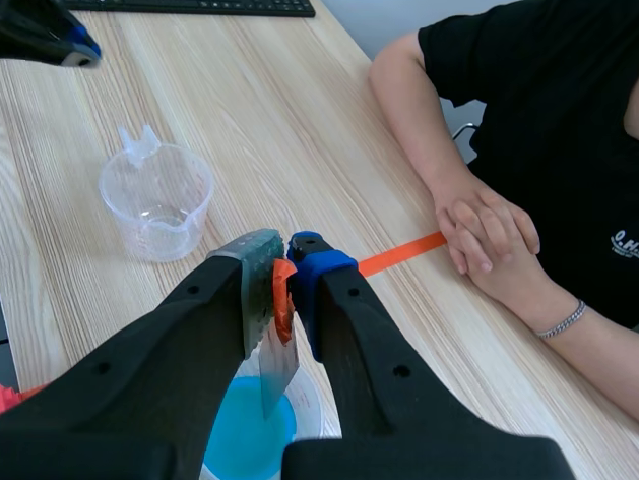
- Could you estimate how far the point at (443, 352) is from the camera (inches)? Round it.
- Somewhere near 17 inches.
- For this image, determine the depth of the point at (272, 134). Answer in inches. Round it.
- The depth is 21 inches.
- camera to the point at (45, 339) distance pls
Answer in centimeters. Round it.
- It's about 34 centimeters away.
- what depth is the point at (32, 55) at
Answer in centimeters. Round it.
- About 32 centimeters.
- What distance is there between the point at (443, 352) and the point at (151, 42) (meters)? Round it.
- It's about 0.58 meters.
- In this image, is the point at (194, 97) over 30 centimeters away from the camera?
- Yes
